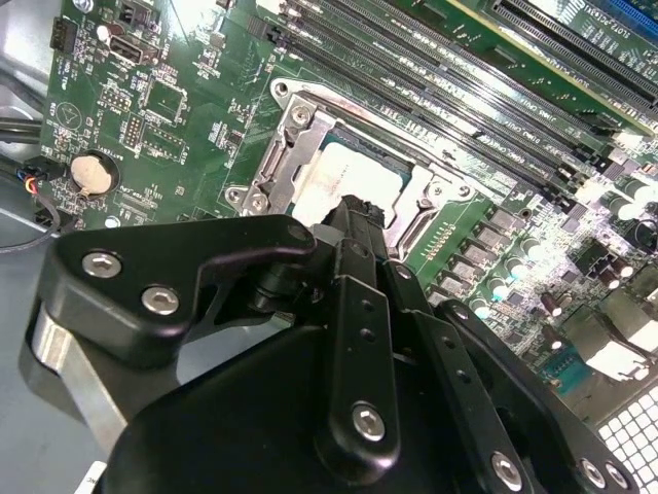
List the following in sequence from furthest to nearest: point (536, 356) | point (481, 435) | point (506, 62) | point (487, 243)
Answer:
1. point (536, 356)
2. point (487, 243)
3. point (506, 62)
4. point (481, 435)

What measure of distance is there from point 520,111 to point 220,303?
5.72 inches

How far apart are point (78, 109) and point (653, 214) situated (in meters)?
0.270

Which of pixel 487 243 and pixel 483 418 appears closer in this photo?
pixel 483 418

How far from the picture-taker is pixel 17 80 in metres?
0.200

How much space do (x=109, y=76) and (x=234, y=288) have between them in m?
0.134

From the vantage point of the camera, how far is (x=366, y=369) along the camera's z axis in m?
0.072

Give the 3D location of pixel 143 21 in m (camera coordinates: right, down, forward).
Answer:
(-0.076, -0.093, 0.167)

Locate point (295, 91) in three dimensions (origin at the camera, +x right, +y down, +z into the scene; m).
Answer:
(-0.013, -0.065, 0.173)

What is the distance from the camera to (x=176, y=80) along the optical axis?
178 millimetres

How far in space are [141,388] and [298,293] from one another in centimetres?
5.1

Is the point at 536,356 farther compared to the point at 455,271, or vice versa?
the point at 536,356

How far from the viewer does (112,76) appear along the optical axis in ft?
0.588

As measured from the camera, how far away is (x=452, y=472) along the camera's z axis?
0.068m

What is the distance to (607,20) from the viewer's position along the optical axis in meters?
0.153

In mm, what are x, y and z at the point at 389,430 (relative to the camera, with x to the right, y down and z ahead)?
(10, 29, 63)

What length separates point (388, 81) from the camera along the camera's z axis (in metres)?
0.168

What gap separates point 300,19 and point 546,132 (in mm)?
111

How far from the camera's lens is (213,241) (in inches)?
3.52

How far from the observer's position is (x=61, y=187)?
0.207 metres

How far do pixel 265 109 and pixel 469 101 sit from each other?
87 millimetres

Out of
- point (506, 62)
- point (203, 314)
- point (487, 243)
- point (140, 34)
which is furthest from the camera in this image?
point (487, 243)

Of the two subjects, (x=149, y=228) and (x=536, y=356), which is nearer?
(x=149, y=228)
